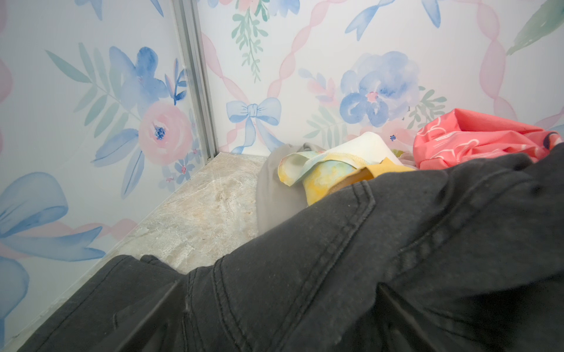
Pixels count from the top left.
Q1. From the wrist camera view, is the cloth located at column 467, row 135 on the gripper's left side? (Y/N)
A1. N

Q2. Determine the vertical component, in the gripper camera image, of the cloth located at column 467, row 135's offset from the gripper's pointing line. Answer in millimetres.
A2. 26 up

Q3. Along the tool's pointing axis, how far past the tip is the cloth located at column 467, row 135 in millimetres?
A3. 173

